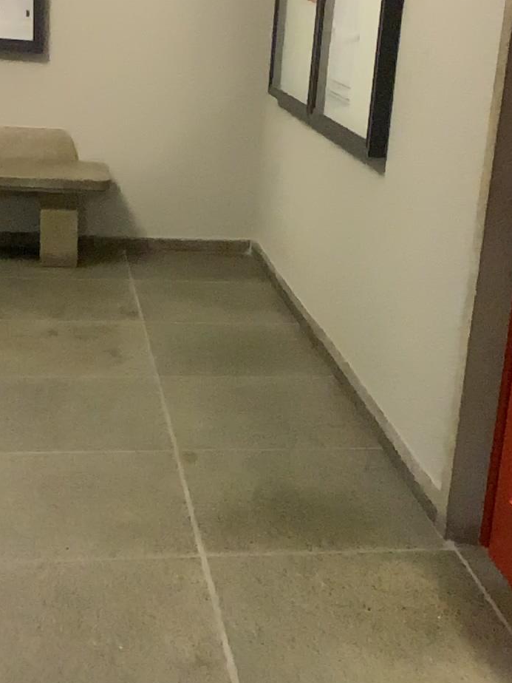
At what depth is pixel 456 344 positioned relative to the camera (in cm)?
316

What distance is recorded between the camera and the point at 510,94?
288 cm

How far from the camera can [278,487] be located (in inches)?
136

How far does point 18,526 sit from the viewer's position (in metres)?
3.12

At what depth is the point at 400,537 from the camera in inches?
127

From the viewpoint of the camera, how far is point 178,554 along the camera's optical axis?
304 cm

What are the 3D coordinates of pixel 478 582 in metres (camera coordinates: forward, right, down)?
(3.00, 0.57, 0.62)

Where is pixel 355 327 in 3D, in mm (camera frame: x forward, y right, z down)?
(4263, 366, -53)

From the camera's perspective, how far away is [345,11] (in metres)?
4.46

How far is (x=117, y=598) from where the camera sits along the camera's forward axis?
9.22 feet

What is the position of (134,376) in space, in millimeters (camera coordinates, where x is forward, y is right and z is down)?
(4265, -441, 129)

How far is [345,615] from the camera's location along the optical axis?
2807 mm
